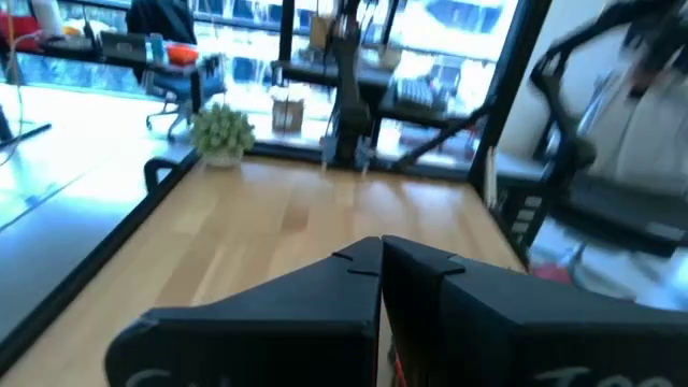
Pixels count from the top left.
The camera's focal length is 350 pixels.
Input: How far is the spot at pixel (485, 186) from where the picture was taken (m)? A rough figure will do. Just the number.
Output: 0.9
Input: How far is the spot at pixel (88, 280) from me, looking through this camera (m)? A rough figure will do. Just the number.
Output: 0.5
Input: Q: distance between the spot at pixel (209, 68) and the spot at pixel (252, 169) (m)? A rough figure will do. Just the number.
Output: 1.5
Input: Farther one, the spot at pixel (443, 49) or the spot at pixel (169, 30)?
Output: spot at pixel (443, 49)
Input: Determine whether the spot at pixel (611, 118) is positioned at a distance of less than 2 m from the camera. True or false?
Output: true
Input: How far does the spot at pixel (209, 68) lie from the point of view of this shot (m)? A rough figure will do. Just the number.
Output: 2.0
